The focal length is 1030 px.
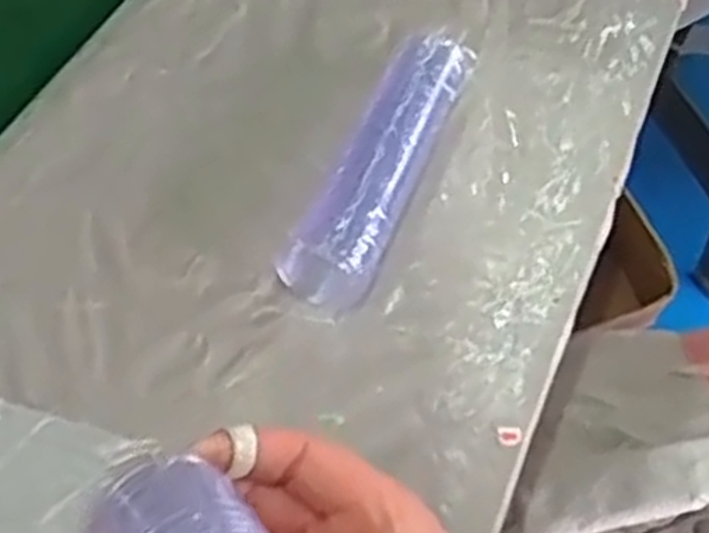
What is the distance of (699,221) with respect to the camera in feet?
4.507

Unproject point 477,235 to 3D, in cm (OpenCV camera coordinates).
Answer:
(6.7, -1.7, 55.9)

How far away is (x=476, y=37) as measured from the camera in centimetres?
64.1

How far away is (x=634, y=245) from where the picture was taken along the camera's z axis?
1108mm

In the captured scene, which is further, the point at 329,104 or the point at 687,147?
the point at 687,147

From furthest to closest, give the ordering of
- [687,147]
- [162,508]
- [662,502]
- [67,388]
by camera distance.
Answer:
[687,147] > [662,502] > [67,388] > [162,508]

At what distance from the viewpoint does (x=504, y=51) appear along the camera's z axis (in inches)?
24.71

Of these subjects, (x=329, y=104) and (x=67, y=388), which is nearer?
(x=67, y=388)

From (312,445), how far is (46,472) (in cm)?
17.2

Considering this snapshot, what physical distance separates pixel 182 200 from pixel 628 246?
0.674 metres

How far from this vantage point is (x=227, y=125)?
591 mm

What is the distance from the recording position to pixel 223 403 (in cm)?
50.4

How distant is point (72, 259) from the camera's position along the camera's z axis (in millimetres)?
534

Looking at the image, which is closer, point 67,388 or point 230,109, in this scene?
point 67,388

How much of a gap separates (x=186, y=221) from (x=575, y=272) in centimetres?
21.0

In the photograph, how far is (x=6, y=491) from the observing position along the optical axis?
18.47 inches

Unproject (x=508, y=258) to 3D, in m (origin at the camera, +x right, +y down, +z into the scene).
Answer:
(0.083, -0.005, 0.556)

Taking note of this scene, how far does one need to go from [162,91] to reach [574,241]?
251mm

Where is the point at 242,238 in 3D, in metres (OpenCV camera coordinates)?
(-0.059, -0.015, 0.548)

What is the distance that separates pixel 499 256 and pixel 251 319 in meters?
0.138

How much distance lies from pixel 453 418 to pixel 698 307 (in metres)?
1.043

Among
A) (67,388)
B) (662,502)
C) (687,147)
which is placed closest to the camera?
(67,388)

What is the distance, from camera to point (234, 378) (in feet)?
1.674
